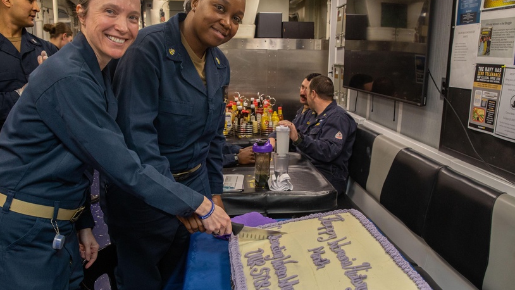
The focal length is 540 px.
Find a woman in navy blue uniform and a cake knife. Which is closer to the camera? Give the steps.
Woman in navy blue uniform: pixel (172, 131), depth ≈ 191.3 cm
Cake knife: pixel (253, 232), depth ≈ 168.0 cm
Depths: 168.0 < 191.3
Closer: cake knife
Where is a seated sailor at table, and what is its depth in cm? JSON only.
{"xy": [324, 133], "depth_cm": 311.2}
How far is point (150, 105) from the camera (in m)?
1.79
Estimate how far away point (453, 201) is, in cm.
205.3
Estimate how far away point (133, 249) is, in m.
1.92
